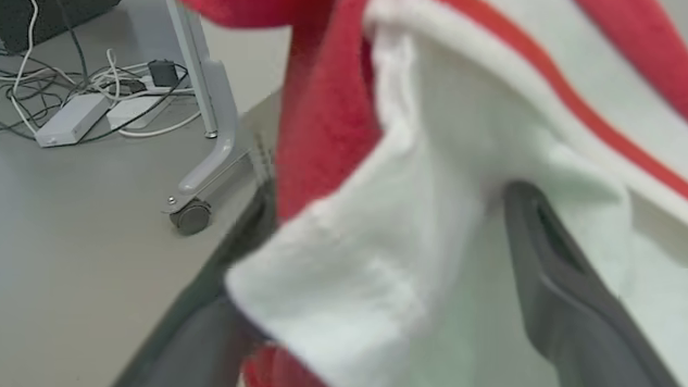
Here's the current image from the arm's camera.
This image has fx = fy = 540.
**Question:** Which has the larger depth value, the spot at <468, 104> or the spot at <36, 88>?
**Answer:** the spot at <36, 88>

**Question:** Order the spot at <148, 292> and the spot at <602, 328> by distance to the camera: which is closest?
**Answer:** the spot at <602, 328>

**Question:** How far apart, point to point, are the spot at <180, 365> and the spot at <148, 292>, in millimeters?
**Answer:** 821 mm

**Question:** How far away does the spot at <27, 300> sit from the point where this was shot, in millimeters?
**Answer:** 861 mm

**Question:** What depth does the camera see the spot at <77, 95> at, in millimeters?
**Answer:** 1412 mm

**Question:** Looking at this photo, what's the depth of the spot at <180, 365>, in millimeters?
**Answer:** 72 mm

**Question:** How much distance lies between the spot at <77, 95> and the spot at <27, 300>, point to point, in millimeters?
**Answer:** 716 mm

